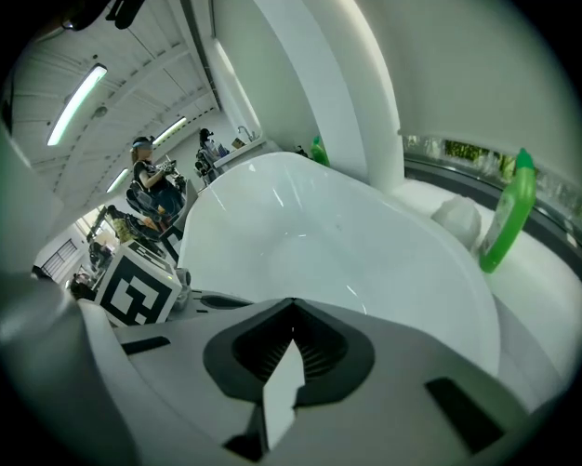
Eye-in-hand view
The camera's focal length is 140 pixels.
**Question:** Guess how far point (253, 173) is from the lens. I need it in cm.
**Answer:** 88.8 centimeters.

**Question:** Compute the depth of point (231, 239) in camera coordinates. I need it in cm.
**Answer:** 78.1 centimeters.

**Question:** If I drew a straight line from point (306, 223) to point (307, 250), how long would it be? I need it in cm.
**Answer:** 16.3 centimeters.

**Question:** What's the length of the vector from point (257, 181) to point (334, 259)? I need it in cm.
**Answer:** 68.5 centimeters.

**Question:** Please tell me whether point (257, 181) or point (334, 259) is farther from the camera.
**Answer:** Point (257, 181).

**Question:** I want to know how far point (282, 268) is from the camera. I need it in cm.
**Answer:** 78.2 centimeters.

